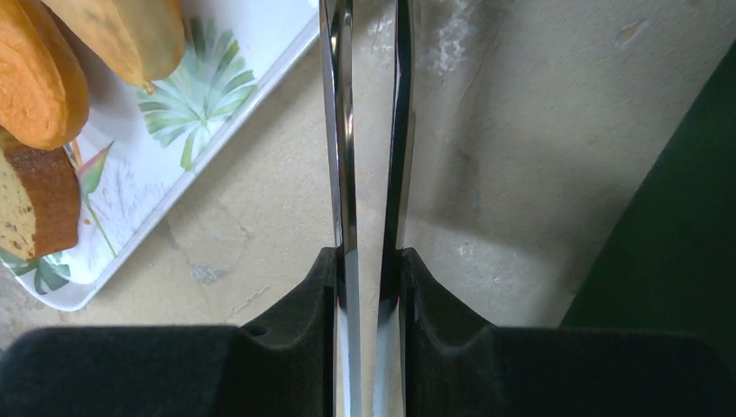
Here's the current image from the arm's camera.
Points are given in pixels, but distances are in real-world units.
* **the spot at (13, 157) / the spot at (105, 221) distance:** 5.3 cm.
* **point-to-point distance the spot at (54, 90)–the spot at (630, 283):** 24.3 cm.
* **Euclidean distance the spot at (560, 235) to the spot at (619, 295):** 3.2 cm.
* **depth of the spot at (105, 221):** 23.3 cm.
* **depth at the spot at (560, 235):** 14.7 cm.
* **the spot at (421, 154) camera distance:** 15.5 cm.
